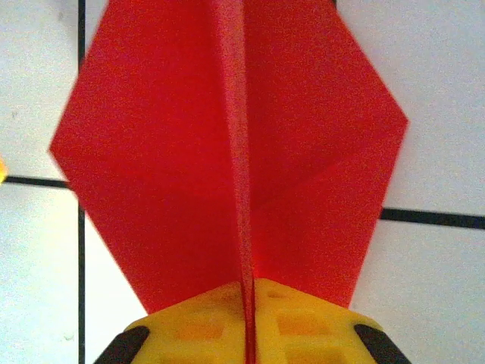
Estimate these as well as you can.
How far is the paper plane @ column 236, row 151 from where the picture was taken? Around 10.4 centimetres.
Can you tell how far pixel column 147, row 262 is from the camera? Around 11.9 centimetres.
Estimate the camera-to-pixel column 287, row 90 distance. Around 9.5 centimetres.
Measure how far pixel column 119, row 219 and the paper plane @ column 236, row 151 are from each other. Around 5.7 centimetres.
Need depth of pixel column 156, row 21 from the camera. Around 11.0 centimetres.
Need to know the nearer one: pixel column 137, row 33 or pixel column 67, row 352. Pixel column 137, row 33.
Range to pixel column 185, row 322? Around 6.8 centimetres.
